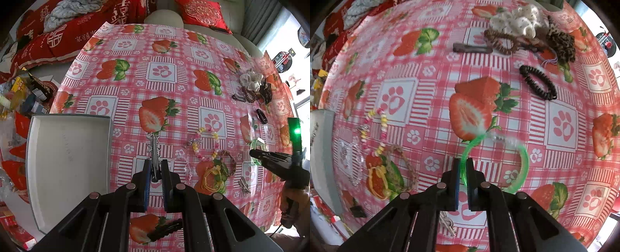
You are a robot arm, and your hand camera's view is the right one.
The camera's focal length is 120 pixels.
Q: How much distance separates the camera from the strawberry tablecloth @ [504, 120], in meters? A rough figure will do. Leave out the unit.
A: 0.14
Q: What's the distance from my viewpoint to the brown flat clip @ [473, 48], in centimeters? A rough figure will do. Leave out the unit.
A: 14
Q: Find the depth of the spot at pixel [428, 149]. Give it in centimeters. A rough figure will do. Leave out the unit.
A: 14
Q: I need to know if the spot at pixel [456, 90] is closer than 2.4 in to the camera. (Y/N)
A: N
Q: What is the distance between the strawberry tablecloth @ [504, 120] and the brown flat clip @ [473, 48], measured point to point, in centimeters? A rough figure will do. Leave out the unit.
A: 11
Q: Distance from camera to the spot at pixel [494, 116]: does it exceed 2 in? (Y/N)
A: Y
